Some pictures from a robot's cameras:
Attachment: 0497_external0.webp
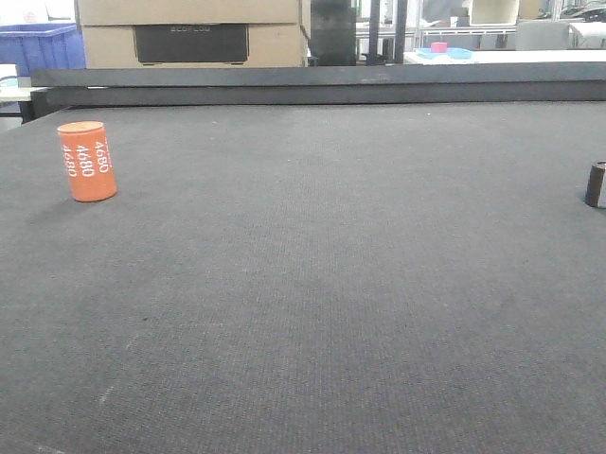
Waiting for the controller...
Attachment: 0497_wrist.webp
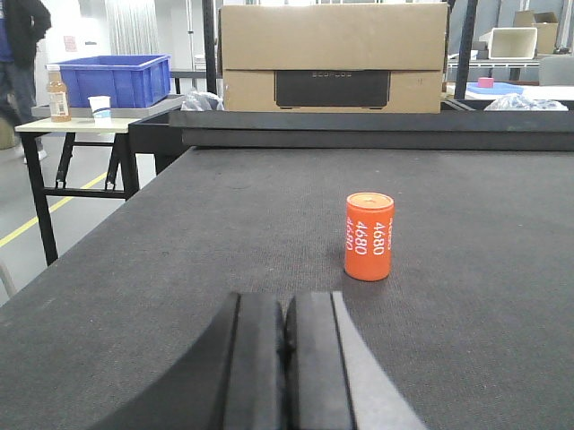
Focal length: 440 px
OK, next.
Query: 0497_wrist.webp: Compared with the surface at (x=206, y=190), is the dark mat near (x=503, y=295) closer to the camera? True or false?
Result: True.
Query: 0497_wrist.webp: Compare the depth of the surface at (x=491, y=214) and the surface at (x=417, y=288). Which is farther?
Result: The surface at (x=491, y=214).
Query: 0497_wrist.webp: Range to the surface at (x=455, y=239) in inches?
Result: Approximately 20.6 inches.
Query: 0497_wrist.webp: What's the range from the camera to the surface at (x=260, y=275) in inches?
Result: Approximately 17.7 inches.
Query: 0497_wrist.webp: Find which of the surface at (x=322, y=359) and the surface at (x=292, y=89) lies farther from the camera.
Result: The surface at (x=292, y=89).
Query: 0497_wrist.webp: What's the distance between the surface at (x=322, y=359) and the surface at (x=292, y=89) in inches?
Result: Approximately 34.8 inches.
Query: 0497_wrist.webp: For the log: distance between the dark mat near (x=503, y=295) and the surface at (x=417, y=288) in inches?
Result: Approximately 3.0 inches.
